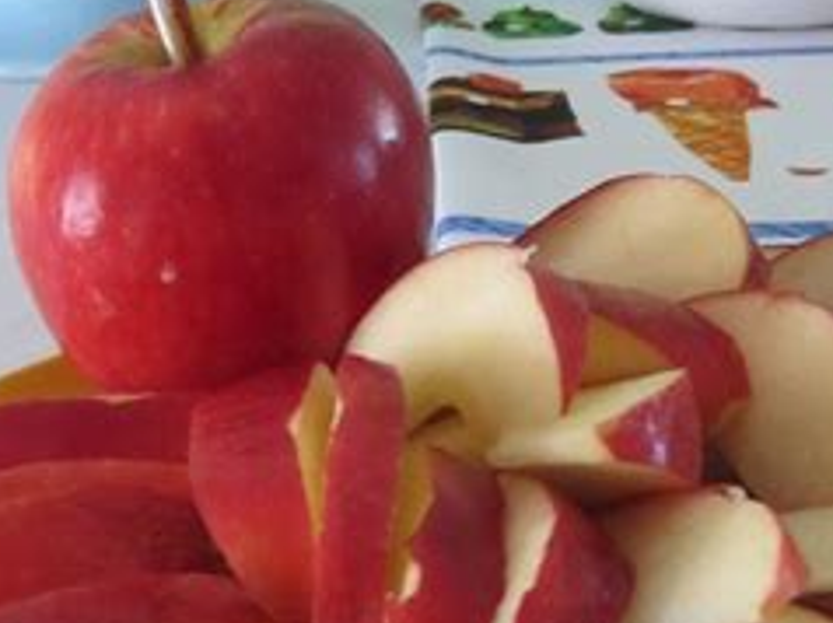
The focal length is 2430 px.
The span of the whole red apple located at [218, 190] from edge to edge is 7.4 centimetres.
